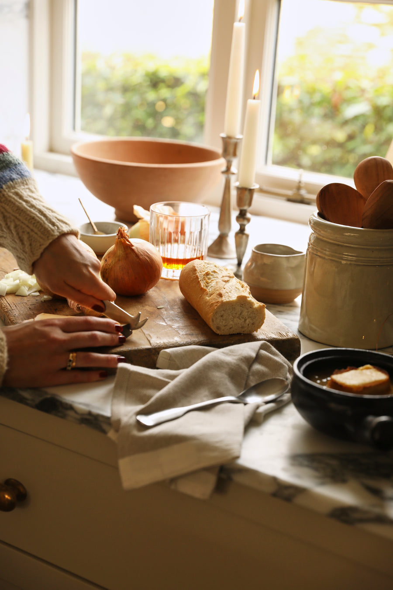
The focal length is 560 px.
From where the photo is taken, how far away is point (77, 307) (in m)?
0.91

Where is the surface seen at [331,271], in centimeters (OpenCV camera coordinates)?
(21, -4, 86)

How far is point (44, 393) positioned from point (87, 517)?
0.20 metres

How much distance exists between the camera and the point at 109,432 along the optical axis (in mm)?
681

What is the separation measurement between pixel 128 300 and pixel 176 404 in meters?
0.32

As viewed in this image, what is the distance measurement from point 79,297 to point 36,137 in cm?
140

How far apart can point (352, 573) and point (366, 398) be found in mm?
192

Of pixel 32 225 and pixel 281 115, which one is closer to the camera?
pixel 32 225

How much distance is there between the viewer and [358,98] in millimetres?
1549

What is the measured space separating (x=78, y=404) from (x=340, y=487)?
331 mm

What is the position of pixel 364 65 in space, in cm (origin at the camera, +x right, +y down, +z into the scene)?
(46, -62, 152)

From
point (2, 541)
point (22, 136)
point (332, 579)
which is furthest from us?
point (22, 136)

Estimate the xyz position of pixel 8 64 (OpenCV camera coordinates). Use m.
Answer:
(-0.62, -0.76, 1.85)

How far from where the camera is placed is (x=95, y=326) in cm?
81

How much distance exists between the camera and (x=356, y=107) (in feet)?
5.10

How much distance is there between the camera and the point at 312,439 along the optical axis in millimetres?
671

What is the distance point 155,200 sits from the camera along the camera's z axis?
1.34m

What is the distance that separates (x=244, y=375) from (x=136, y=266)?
297 millimetres

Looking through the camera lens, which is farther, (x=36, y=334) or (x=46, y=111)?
(x=46, y=111)

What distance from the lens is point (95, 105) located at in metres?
2.04

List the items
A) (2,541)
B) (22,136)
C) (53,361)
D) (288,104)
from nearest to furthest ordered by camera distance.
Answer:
(53,361) → (2,541) → (288,104) → (22,136)

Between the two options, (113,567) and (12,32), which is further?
(12,32)

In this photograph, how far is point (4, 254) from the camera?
1155 millimetres
